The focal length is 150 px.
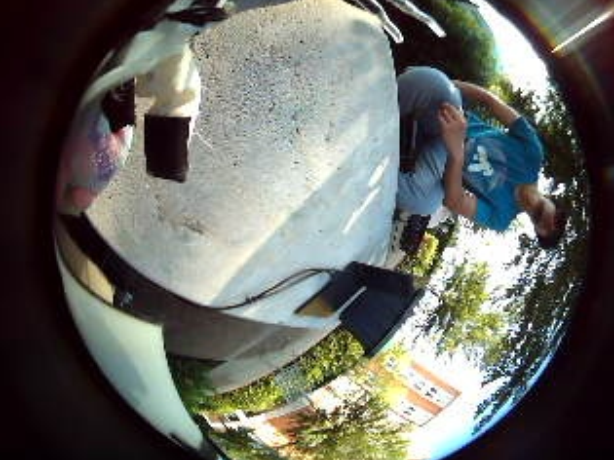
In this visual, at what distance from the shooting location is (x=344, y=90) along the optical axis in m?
0.152

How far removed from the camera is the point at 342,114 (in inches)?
6.88

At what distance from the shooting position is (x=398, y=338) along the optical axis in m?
3.781

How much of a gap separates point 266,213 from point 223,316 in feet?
4.041

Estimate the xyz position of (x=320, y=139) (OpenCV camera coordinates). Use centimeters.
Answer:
(1.7, -12.6, 18.1)

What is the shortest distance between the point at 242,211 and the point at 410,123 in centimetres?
75.5

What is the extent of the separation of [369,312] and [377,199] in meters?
0.686

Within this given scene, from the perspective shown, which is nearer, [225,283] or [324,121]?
[324,121]

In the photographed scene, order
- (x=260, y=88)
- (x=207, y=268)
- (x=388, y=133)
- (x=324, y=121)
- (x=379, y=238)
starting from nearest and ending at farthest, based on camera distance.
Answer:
1. (x=260, y=88)
2. (x=324, y=121)
3. (x=207, y=268)
4. (x=388, y=133)
5. (x=379, y=238)

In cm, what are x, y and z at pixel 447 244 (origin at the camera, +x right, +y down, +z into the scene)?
(520.5, 71.6, 404.9)

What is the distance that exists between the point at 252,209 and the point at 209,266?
0.109m

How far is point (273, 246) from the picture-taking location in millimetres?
242

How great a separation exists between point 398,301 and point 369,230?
0.563m

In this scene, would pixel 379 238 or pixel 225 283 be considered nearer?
pixel 225 283

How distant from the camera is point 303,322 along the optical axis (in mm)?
557

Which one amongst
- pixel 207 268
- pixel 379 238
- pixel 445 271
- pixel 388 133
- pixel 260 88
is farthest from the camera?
pixel 445 271

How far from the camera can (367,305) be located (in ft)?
2.540

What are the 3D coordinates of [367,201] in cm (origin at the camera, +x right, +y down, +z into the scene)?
(15.0, -6.8, 34.2)

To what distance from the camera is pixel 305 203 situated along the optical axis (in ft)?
0.753

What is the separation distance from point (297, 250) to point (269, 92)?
248 mm

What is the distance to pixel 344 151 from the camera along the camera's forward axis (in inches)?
8.52

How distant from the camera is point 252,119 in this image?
4.88 inches

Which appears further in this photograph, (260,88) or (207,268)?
(207,268)
